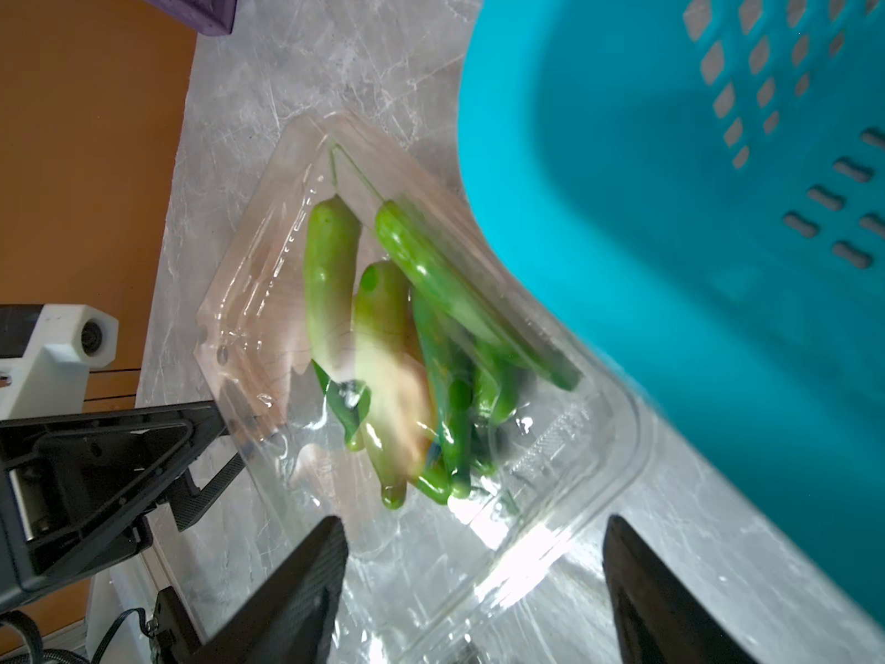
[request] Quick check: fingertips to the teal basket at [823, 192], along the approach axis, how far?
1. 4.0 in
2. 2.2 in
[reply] 2
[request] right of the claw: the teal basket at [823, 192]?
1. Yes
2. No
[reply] 1
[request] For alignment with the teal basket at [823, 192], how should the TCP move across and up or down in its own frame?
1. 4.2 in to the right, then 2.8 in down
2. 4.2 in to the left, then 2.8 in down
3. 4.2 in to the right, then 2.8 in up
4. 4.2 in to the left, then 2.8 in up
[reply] 3
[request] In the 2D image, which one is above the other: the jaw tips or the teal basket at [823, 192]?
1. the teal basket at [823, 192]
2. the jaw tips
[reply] 1
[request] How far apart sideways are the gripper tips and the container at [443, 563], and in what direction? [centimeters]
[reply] 1.6 cm to the left
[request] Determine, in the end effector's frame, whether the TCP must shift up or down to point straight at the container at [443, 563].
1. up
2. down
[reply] 2
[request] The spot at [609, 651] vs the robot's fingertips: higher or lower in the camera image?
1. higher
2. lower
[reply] 2
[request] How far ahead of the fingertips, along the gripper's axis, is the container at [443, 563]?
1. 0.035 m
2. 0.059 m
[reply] 2
